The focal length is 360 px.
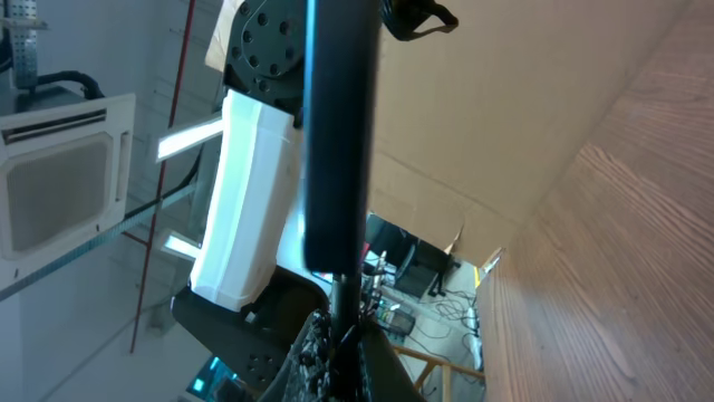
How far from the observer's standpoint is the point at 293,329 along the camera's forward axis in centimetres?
32.3

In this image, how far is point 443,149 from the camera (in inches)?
33.20

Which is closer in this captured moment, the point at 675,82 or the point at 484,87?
the point at 675,82

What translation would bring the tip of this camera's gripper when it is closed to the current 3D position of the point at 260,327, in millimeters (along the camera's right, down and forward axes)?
(-80, 75, 215)

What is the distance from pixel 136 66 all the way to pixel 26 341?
101.88 inches

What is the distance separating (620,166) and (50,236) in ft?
9.535

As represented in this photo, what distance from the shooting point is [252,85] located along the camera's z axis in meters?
0.224

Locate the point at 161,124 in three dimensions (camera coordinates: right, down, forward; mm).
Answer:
(-1917, -745, 3587)

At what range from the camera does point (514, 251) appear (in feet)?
2.595

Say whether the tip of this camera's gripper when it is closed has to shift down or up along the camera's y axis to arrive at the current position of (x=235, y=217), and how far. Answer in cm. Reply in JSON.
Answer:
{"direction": "up", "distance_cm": 2.2}

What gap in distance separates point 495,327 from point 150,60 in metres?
3.516

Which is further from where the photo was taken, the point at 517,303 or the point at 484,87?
the point at 484,87

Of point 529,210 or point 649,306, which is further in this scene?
point 529,210

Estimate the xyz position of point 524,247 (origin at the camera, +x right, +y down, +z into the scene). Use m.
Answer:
(0.358, 0.100, 0.755)

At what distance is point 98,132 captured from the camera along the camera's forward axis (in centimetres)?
228.6

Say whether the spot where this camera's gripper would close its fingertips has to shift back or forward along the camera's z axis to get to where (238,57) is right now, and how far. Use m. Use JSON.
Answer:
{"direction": "forward", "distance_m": 0.128}

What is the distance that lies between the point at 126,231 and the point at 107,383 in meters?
1.836

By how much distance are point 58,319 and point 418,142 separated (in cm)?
410.5

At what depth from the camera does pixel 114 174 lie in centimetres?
254.8

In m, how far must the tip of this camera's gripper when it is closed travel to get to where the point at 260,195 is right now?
0.180

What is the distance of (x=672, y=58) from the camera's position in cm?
59.5

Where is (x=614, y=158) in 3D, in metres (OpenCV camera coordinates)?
(0.442, -0.070, 0.609)

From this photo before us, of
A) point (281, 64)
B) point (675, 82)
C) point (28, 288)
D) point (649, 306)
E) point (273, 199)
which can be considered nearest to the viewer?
point (281, 64)

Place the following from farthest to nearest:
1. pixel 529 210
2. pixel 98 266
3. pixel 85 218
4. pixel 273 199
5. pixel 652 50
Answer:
pixel 98 266
pixel 85 218
pixel 529 210
pixel 652 50
pixel 273 199

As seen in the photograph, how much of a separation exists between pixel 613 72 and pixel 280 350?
786 mm

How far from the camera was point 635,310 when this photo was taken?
417 millimetres

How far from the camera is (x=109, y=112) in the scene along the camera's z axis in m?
2.304
